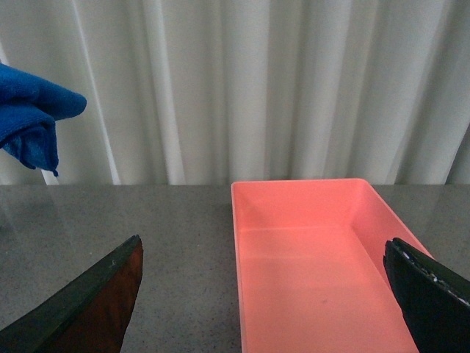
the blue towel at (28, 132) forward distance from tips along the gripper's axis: 0.179 meters
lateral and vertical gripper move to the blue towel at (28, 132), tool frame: left 0.201 meters and down 0.027 meters
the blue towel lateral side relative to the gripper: left
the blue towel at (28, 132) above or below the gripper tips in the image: above
